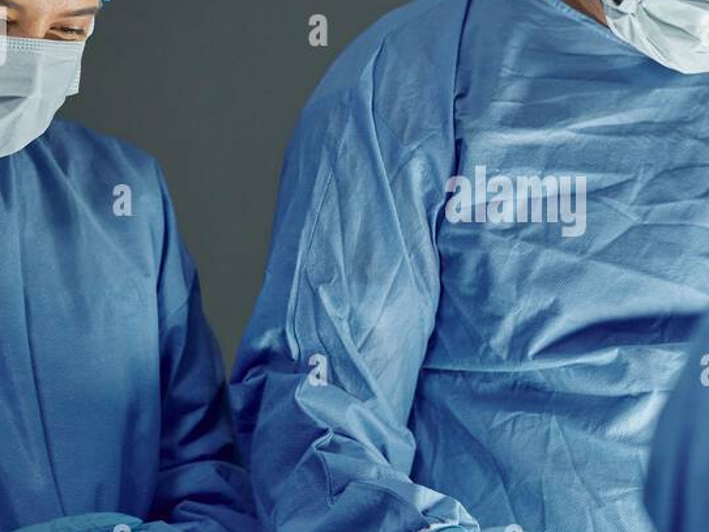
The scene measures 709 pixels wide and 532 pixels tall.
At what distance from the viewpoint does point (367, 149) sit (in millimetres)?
1952

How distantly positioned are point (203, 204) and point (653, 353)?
0.53m

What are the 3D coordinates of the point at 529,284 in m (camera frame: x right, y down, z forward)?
(0.18, 0.02, 1.91)

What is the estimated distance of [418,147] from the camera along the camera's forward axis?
1.95m

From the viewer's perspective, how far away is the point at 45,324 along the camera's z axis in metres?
1.96

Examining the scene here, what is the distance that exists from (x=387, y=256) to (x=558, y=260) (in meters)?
0.18

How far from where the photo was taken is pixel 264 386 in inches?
76.5

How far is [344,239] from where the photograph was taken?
193cm

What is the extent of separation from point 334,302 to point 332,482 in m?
0.19

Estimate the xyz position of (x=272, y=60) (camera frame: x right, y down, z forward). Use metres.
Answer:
(-0.09, -0.23, 2.04)

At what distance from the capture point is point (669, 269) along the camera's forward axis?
6.20ft

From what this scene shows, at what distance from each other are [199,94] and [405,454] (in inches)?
18.4

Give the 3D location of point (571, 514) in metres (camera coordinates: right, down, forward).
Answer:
(0.22, 0.26, 1.87)

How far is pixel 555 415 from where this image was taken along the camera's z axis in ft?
6.19

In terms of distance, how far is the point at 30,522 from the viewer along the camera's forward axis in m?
1.92

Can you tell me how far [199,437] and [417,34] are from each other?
503 millimetres

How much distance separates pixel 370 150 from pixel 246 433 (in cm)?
33

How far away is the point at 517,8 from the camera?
201 centimetres
